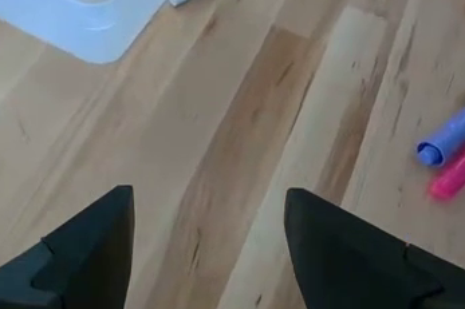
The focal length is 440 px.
The gap between the jaw tips and the pink marker located at [450, 182] is about 9 in.
Straight-line range from the fingertips to the purple marker located at [438, 146]: 9 in.
